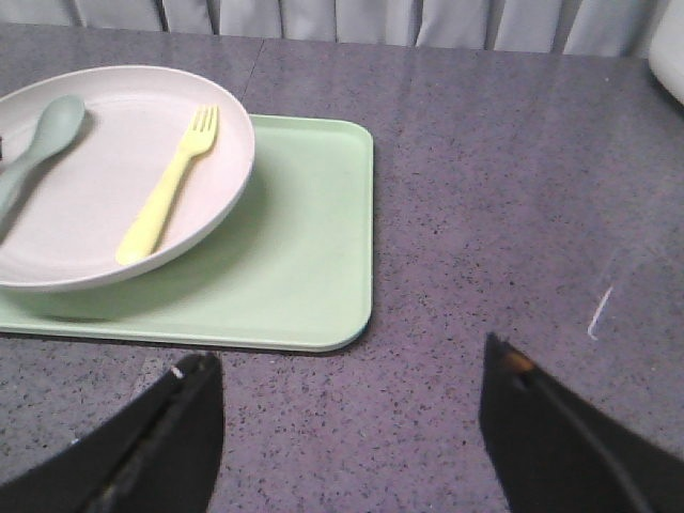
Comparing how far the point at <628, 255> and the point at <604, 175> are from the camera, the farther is the point at <604, 175>.
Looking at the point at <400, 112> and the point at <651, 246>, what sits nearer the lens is the point at <651, 246>.
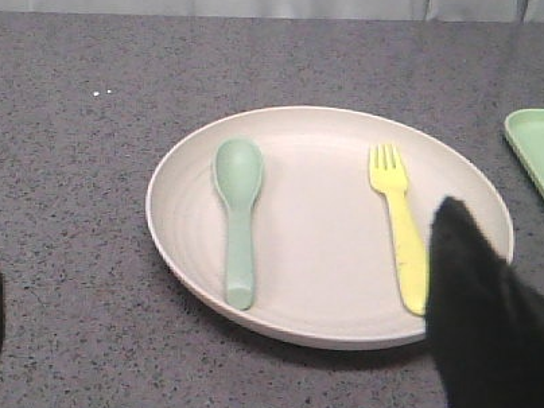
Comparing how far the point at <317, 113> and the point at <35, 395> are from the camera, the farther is the point at <317, 113>.
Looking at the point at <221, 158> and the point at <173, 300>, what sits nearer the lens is the point at <173, 300>.
